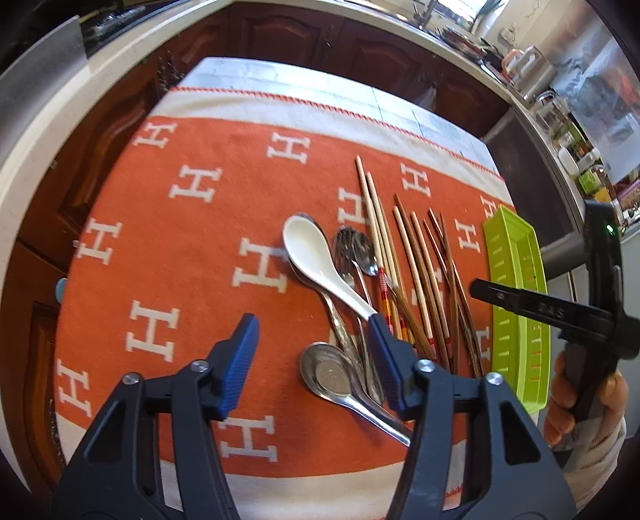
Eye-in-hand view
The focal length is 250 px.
**From where this photo was taken, how far away is the white ceramic spoon at column 308, row 248?**
199 millimeters

**how far between the orange cloth at column 180, row 248 and the white ceramic spoon at column 308, row 248**
112 millimeters

**What distance separates the orange cloth at column 180, row 248 from the camera?**
193 millimeters

